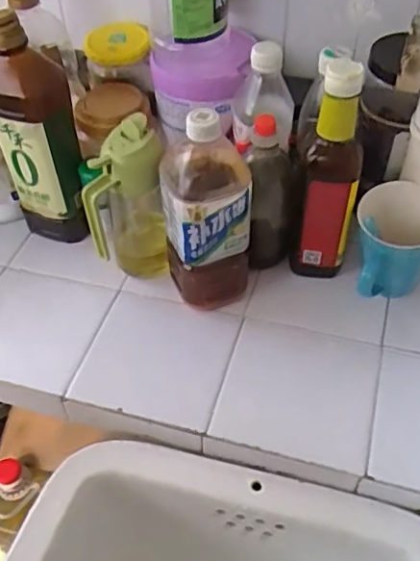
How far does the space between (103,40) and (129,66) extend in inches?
1.71

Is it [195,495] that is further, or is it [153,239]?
[153,239]

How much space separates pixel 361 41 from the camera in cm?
68.6

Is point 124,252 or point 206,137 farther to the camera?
point 124,252

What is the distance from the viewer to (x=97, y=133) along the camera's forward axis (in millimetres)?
694

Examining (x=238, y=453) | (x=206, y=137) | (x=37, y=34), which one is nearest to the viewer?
(x=206, y=137)

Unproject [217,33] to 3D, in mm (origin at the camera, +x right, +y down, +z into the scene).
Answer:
(8, -276, 663)

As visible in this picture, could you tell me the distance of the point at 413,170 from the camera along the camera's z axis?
62.5 centimetres

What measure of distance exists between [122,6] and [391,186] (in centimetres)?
46.3

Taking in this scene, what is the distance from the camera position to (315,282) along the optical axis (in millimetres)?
693

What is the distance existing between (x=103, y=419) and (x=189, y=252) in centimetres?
19.1

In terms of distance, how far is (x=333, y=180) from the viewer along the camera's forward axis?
1.937 ft

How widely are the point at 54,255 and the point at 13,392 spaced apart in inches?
7.52

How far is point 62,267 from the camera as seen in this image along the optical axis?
0.724 m

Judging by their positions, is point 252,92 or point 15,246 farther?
point 15,246

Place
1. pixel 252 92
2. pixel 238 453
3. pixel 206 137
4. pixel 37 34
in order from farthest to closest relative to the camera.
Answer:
pixel 37 34
pixel 252 92
pixel 238 453
pixel 206 137

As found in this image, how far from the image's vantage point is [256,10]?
692 millimetres

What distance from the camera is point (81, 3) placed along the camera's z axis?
799 millimetres

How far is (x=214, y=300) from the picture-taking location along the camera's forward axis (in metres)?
0.655

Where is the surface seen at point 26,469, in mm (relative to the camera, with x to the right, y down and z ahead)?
(-298, 306, 944)

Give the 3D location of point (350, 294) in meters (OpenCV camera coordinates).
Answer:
(0.162, 0.017, 0.683)

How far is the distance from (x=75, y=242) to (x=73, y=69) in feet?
0.755

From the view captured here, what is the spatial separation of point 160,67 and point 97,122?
9.7 cm
